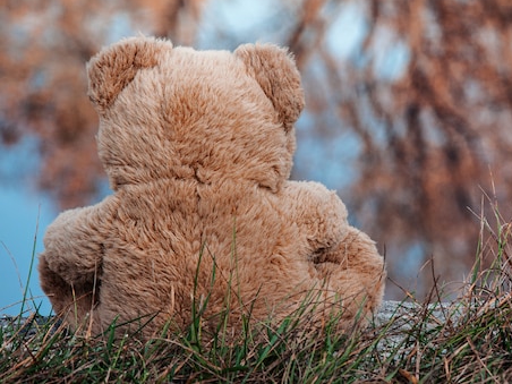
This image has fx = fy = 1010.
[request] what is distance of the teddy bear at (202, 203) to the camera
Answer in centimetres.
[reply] 87.4 centimetres
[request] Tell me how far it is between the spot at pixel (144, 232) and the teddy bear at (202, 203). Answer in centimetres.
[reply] 5.8 centimetres
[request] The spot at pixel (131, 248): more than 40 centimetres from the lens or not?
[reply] Yes
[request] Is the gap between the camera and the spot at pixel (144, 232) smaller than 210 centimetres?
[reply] Yes
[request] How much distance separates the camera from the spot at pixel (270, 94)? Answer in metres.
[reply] 0.911 metres
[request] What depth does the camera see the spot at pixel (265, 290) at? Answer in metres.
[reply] 0.888 metres
